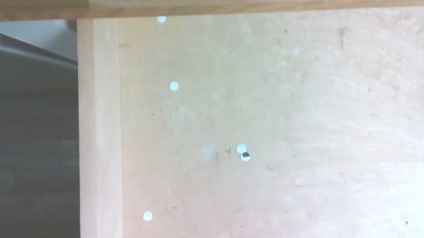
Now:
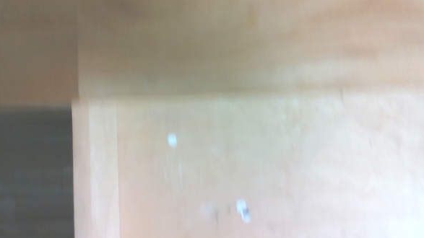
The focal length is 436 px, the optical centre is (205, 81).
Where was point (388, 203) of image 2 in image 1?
[385, 148]
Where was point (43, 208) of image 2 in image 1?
[42, 180]
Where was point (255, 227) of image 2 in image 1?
[254, 169]
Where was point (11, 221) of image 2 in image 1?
[9, 192]
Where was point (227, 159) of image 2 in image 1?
[228, 103]
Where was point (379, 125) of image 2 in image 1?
[377, 72]
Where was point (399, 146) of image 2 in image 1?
[396, 91]
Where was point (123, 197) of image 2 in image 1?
[125, 139]
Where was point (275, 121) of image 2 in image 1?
[275, 67]
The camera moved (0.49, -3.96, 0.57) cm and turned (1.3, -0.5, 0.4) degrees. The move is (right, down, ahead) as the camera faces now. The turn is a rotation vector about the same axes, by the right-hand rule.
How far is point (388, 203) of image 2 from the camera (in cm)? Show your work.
Match in image 1: (385, 148)
Lens distortion: small
Without the rotation = (385, 148) rotated by (-1.3, 0.5, -0.4) degrees = (391, 157)
Disparity in y = 157 - 203 = -46 px
Pixels from centre = 157 - 81 = 76 px
Depth = (focal length · move down - pixels from centre · move ahead) / disparity = (436 · (-3.96) - 76 · 0.57) / (-46) = (-1726.56 - 43.32) / (-46) = -1769.88 / (-46) = 38.5 cm
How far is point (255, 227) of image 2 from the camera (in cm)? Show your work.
Match in image 1: (254, 169)
Lens distortion: small
Without the rotation = (254, 169) rotated by (-1.3, 0.5, -0.4) degrees = (259, 179)
Disparity in y = 179 - 227 = -48 px
Pixels from centre = 179 - 81 = 98 px
Depth = (focal length · move down - pixels from centre · move ahead) / disparity = (436 · (-3.96) - 98 · 0.57) / (-48) = (-1726.56 - 55.86) / (-48) = -1782.42 / (-48) = 37.1 cm
